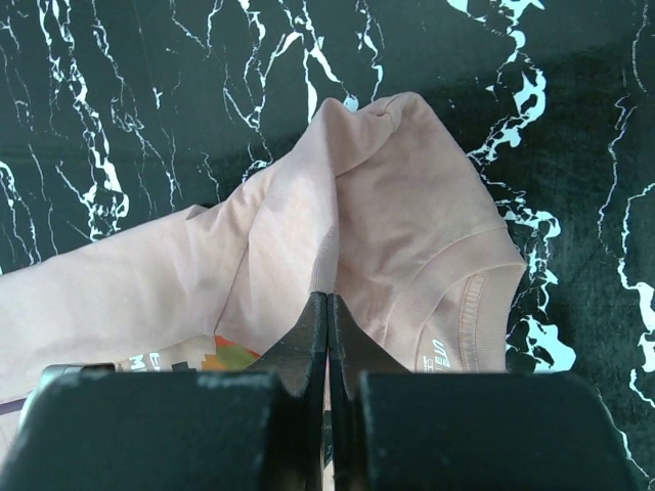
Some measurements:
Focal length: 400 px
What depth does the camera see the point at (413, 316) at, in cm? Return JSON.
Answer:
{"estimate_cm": 25.7}
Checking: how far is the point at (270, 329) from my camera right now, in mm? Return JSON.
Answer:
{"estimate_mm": 289}
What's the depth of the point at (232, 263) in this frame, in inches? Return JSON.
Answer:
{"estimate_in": 11.3}
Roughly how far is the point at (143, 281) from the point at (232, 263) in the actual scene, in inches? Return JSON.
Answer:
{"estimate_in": 4.3}
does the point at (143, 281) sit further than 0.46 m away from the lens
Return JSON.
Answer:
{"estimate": false}
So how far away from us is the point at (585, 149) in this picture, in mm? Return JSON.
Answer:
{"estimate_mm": 218}
